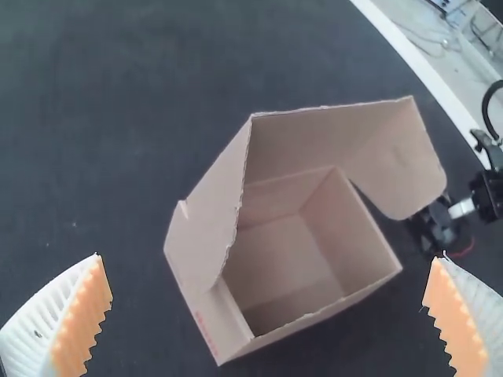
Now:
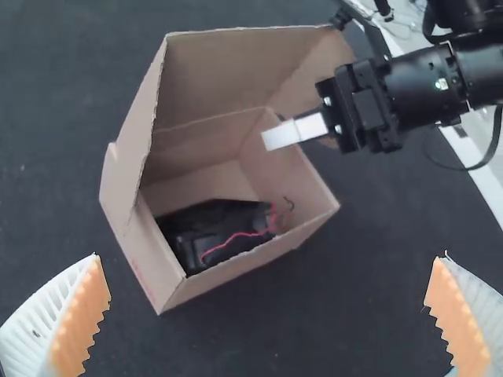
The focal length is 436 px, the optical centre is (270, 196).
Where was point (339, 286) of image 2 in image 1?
[392, 337]
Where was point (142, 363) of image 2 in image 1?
out of view
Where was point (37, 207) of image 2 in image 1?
hidden
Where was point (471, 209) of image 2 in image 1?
out of view
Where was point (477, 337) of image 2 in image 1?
on the gripper
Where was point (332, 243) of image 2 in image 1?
[389, 296]
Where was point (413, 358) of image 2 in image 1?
out of view
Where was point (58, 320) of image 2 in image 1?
on the gripper
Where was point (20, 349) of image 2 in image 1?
on the gripper
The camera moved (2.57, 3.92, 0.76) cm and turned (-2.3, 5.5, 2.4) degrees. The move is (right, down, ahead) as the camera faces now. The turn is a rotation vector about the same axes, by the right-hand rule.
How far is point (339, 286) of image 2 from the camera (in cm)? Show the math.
Match in image 1: (392, 337)
Lens distortion: too large to triangulate
Depth by eye ~ 46.8 cm
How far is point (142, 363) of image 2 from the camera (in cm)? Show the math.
Match in image 1: out of view, so can't triangulate
Depth by eye ~ 32.9 cm
